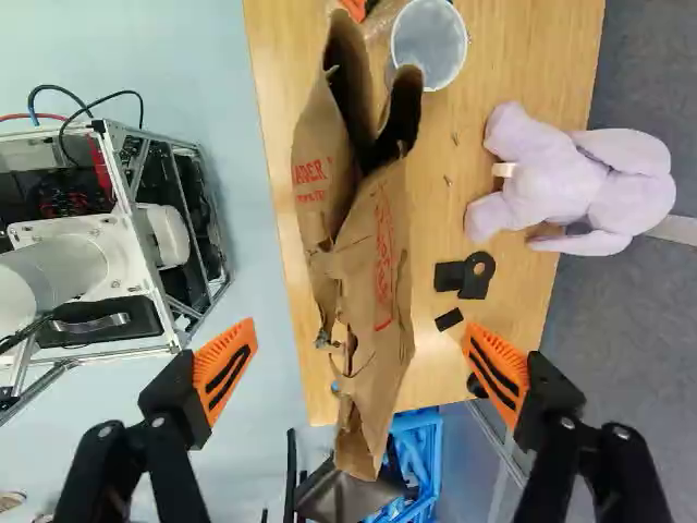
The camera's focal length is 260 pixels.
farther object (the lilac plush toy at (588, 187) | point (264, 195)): point (264, 195)
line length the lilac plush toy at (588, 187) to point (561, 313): 14.0 inches
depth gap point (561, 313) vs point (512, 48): 7.9 inches
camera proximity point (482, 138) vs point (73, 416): point (482, 138)
